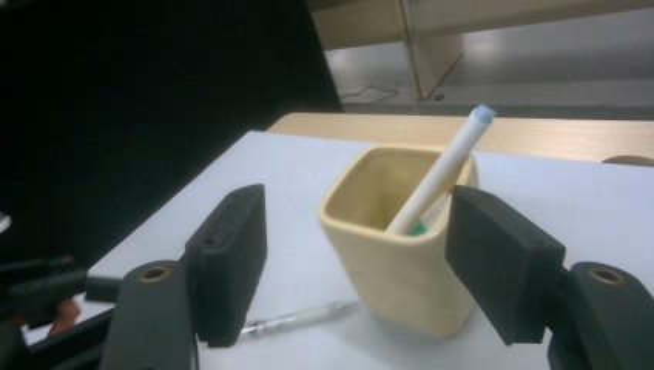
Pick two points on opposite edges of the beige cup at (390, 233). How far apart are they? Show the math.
Real span: about 12.7 cm
Endpoints: (373, 148), (409, 323)
Span in pixels = sqrt((409 - 373)^2 + (323 - 148)^2) = 179 px
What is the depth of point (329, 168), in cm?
45.0
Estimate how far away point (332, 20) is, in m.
1.755
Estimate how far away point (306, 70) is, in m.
1.417
